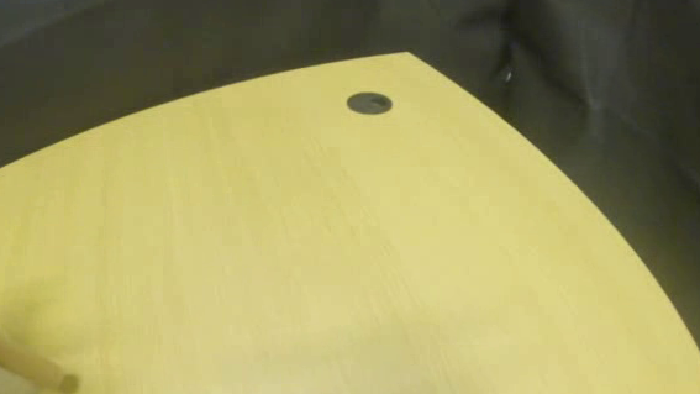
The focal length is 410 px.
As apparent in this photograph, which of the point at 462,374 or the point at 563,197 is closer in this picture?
the point at 462,374

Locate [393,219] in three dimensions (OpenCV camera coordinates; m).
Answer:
(0.038, 0.020, 0.351)

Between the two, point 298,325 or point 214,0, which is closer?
point 298,325

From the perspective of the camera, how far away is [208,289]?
0.290 meters

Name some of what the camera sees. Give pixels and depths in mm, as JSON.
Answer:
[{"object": "light wooden desktop", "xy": [331, 280], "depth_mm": 300}]

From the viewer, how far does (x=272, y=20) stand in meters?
0.559

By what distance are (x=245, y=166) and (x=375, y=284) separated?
20.7 centimetres

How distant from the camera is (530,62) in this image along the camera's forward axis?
65.6 cm

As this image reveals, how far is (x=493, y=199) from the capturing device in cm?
37.4

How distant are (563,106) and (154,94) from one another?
65.2 cm

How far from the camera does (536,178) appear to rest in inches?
15.87

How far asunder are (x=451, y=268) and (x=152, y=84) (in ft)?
1.656

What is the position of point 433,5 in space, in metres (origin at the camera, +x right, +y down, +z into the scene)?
(0.157, -0.380, 0.623)

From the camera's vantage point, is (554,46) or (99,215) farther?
(554,46)

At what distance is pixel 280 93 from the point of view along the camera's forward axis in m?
0.545

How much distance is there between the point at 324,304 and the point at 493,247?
15.3cm

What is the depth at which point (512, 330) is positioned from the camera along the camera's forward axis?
268 millimetres

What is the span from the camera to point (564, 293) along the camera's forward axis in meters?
0.293
